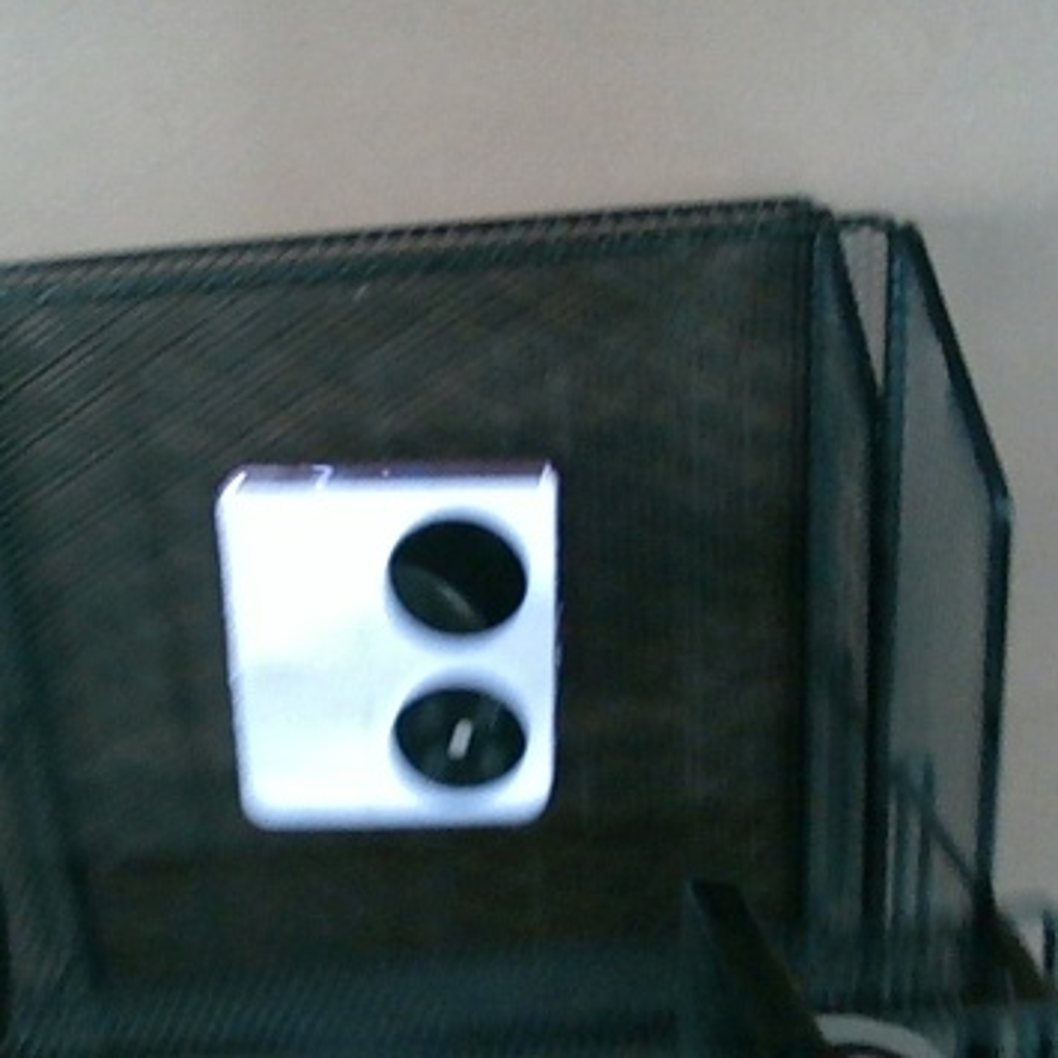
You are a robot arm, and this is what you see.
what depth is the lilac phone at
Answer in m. 0.263 m.
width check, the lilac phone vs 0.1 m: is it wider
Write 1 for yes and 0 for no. 0
